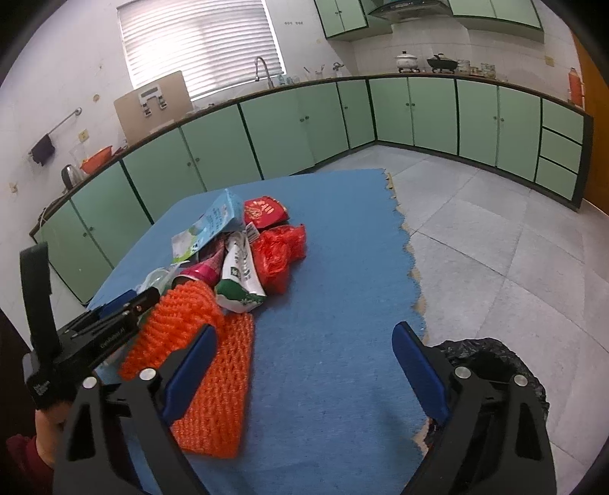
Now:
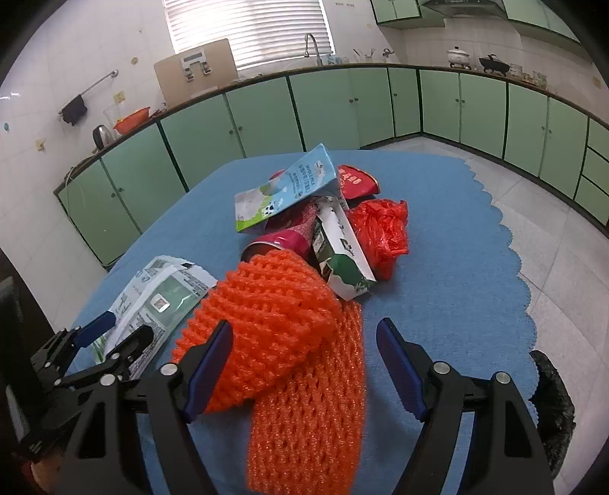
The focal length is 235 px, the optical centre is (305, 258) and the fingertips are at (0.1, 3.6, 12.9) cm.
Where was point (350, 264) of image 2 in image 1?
[233, 285]
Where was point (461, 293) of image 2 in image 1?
[344, 298]
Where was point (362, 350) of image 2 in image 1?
[246, 348]
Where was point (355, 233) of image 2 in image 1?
[253, 258]
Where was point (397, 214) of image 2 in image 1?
[285, 239]
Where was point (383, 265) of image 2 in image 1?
[274, 282]
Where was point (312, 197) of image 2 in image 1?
[223, 234]
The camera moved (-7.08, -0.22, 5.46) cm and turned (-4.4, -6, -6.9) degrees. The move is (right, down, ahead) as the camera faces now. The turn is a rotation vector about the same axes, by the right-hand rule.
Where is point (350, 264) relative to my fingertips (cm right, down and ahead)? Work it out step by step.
Match in image 1: (233, 285)
Lens distortion: small
Corrected for the turn = (233, 285) rotated by (4.4, 6, 6.9) degrees = (258, 259)
Shift in x = 258 - 350 = -92 px
Pixels from centre = 258 - 305 = -47 px
Depth = (focal length × move right - pixels from centre × move ahead) / shift = (235 × (-7.08) - (-47) × 5.46) / (-92) = (-1663.8 - (-256.62)) / (-92) = -1407.18 / (-92) = 15.3 cm
Right of the camera = (x - centre x) × depth / focal length = (350 - 305) × 15.3 / 235 = 2.9 cm
Down from the camera = (y - centre y) × depth / focal length = (264 - 258) × 15.3 / 235 = 0.4 cm
Offset = (right, down, depth) - fingertips = (2.9, 0.4, 15.3) - (0.1, 3.6, 12.9) = (2.8, -3.2, 2.4) cm
Between the fingers? no
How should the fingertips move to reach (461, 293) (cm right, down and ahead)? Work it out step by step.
Match in image 1: (344, 298)
Lens distortion: too large to triangulate
Estimated depth ≈ 15.5 cm
Right of the camera ≈ 12.5 cm
Down from the camera ≈ 2.8 cm
Offset = (right, down, depth) - fingertips = (12.5, 2.8, 15.5) - (0.1, 3.6, 12.9) = (12.4, -0.8, 2.6) cm
Between the fingers? no
